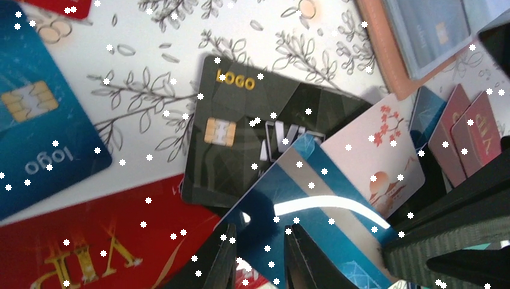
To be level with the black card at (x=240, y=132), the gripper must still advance 2 cm.
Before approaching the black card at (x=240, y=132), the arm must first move 1 cm left and 3 cm up.
